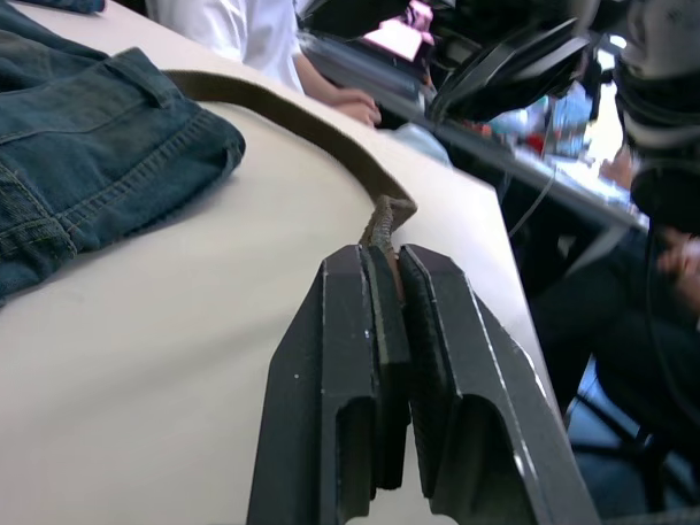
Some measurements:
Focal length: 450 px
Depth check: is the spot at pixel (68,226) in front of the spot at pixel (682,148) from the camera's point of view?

Yes.

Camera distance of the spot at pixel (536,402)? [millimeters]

60 mm.

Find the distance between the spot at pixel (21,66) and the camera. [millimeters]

323 mm.

